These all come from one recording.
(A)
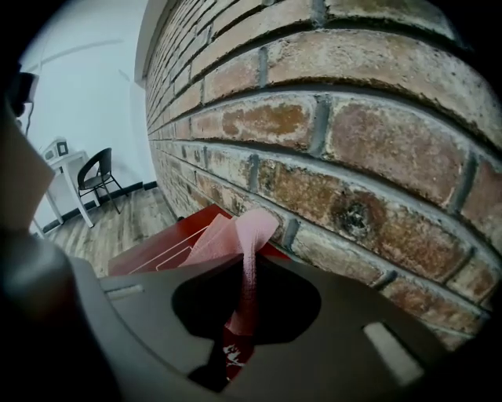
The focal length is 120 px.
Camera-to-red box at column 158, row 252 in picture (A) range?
11.4 cm
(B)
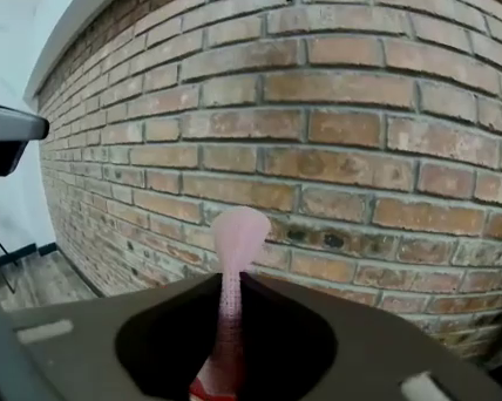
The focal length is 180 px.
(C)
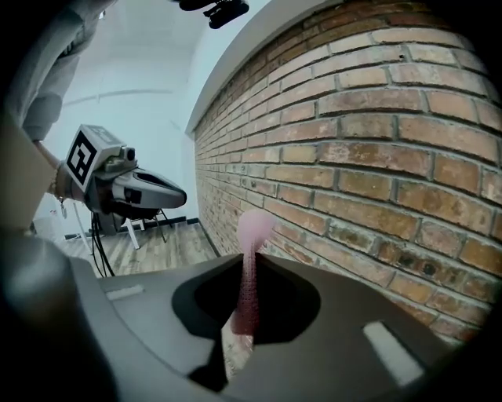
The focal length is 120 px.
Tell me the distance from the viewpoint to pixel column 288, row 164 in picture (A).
10.5 cm
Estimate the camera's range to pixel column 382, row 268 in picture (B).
26.5 cm
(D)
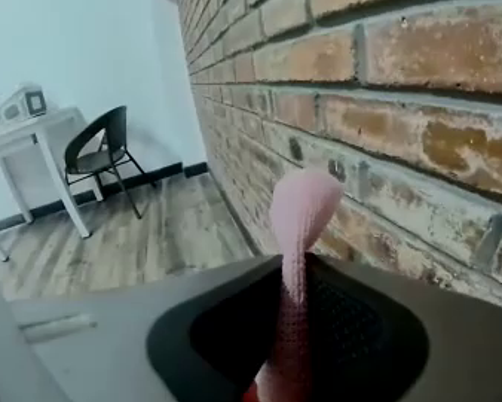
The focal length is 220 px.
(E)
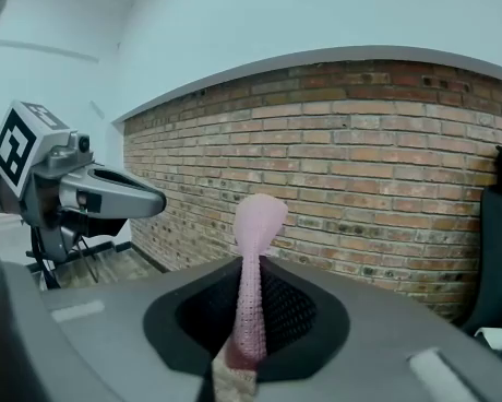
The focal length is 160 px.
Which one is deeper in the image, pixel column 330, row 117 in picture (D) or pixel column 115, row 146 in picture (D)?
pixel column 115, row 146 in picture (D)
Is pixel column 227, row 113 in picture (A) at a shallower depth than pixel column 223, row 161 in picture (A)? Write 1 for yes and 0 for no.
1
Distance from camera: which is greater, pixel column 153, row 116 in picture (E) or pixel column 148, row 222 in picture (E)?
pixel column 148, row 222 in picture (E)
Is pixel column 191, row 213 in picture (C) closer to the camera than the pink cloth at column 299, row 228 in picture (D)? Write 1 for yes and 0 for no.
0
